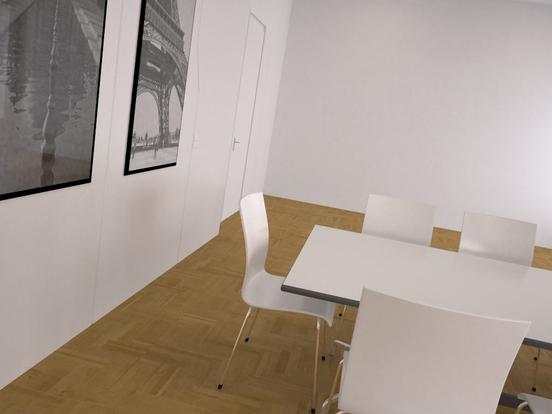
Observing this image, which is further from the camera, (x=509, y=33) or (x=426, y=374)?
(x=509, y=33)

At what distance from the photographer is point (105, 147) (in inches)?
103

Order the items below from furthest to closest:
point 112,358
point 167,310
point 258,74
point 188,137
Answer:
1. point 258,74
2. point 188,137
3. point 167,310
4. point 112,358

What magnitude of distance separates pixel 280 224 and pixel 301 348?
322cm

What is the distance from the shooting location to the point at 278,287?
8.49ft

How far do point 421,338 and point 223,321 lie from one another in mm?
1920

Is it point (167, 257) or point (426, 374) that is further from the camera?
point (167, 257)

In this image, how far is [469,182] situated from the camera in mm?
7426

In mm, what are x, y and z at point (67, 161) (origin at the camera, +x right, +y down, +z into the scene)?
(-988, -166, 2267)

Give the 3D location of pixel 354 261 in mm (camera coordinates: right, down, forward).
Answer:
(393, 322, 2398)

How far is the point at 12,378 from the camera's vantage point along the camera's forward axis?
2.19 metres

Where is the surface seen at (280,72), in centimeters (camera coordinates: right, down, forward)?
(6, -199, 763)

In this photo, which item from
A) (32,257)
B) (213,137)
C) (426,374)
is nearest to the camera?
(426,374)

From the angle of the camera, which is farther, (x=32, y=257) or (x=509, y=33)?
(x=509, y=33)

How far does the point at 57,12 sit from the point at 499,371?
213cm

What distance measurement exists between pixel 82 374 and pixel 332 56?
20.8ft

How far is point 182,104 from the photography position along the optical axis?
11.5ft

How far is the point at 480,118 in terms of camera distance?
727cm

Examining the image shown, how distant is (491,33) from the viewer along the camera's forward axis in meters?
7.07

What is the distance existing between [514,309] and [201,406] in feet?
4.81

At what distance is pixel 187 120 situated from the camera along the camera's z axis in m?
3.70

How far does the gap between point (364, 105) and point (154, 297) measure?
5.25 metres

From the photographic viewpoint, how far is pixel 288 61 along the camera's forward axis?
7.69m
